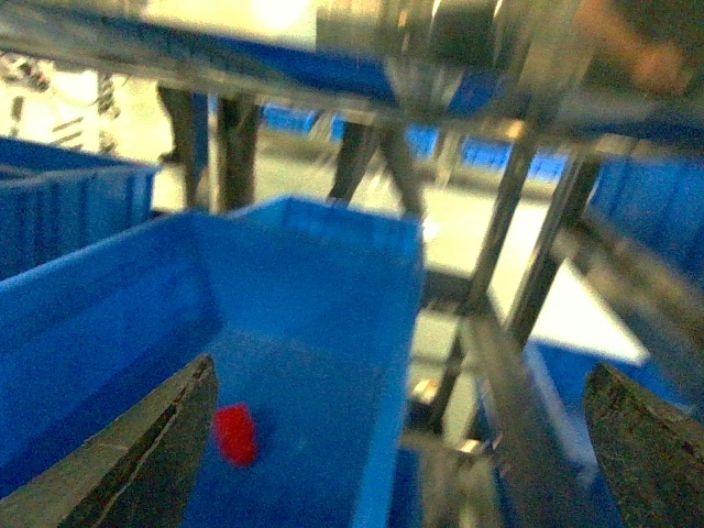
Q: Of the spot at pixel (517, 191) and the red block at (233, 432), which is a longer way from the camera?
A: the spot at pixel (517, 191)
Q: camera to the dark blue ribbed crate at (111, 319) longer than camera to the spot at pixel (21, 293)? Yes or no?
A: yes
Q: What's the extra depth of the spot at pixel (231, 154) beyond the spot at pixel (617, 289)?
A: 39.2 centimetres
